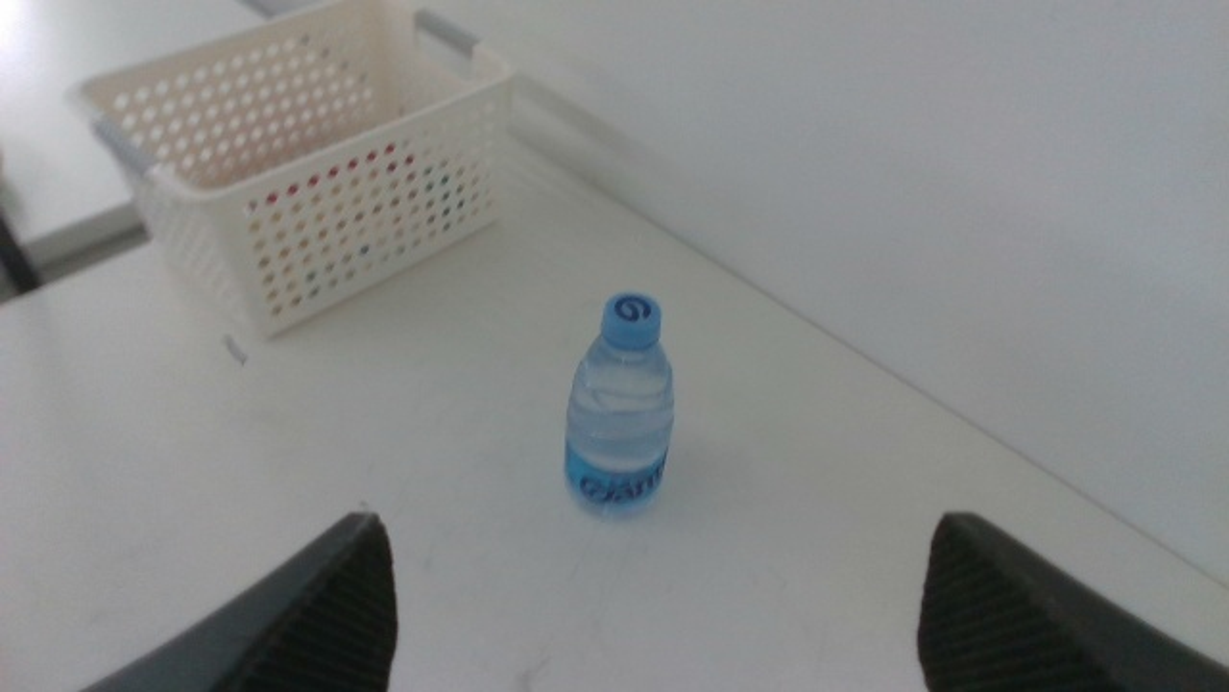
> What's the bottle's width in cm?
5.8
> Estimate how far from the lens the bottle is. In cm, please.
47.1
